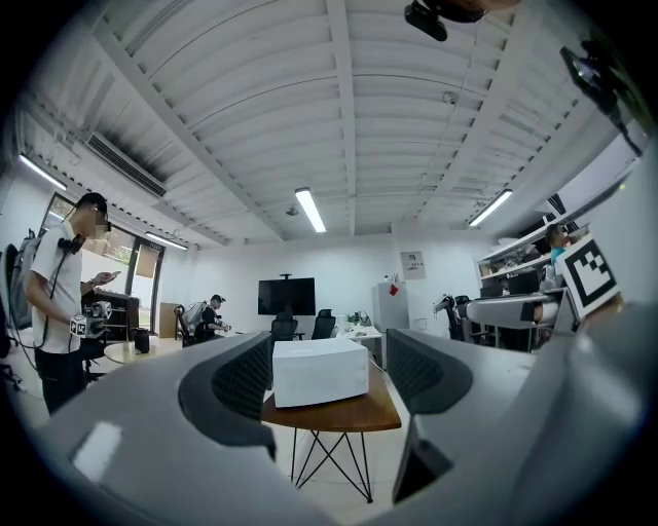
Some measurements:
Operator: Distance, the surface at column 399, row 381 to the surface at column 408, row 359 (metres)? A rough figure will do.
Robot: Around 0.02m.
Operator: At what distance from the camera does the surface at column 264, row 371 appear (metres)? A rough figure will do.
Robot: 0.07m from the camera.
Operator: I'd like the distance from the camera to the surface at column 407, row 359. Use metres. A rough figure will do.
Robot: 0.06m.
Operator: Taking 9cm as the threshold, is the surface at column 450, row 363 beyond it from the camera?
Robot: no
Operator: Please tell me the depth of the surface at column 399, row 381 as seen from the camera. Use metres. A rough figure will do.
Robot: Roughly 0.07m from the viewpoint.
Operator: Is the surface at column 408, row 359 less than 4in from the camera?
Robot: yes
